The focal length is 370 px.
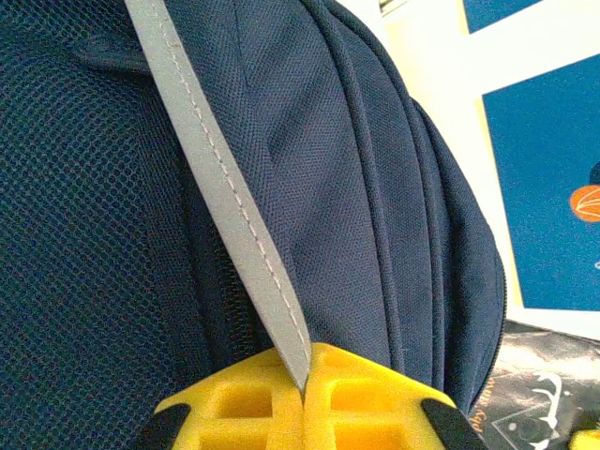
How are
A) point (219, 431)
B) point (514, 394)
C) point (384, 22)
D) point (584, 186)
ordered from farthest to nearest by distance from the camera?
point (384, 22), point (584, 186), point (514, 394), point (219, 431)

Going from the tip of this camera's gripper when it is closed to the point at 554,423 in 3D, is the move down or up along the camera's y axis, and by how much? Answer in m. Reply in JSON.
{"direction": "down", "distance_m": 0.104}

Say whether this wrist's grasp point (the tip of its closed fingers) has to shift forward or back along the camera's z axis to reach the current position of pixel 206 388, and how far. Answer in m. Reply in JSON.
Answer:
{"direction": "back", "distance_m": 0.025}

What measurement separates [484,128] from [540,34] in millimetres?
168

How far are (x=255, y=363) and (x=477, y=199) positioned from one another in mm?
743

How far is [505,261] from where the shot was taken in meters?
0.715

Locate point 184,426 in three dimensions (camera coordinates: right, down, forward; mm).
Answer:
(-18, 32, 58)

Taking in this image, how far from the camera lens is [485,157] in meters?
0.699

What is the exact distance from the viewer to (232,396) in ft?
0.233

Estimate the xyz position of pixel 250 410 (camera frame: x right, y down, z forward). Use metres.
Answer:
(-0.010, 0.037, 0.073)

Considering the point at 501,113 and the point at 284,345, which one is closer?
the point at 284,345

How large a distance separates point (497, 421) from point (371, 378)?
0.237m

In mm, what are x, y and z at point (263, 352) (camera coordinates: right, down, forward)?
(-8, 29, 85)

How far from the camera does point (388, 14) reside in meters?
0.754

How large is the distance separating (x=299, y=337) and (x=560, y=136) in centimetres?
71.5

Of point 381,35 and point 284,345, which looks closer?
point 284,345

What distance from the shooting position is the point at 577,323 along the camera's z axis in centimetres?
65.6

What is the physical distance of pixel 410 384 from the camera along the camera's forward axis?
7.0 cm

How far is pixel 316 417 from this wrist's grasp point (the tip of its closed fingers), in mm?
34

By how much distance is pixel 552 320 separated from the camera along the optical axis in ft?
2.233

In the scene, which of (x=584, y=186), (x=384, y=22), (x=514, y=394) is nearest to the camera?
(x=514, y=394)

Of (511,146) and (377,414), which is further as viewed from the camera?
(511,146)

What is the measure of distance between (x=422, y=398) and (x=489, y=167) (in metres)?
0.732

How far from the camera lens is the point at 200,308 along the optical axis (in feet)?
0.278

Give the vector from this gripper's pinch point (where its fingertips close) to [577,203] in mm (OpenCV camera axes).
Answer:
(467, -70, 523)

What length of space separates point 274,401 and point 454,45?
0.788m

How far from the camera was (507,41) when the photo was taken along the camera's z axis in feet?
2.080
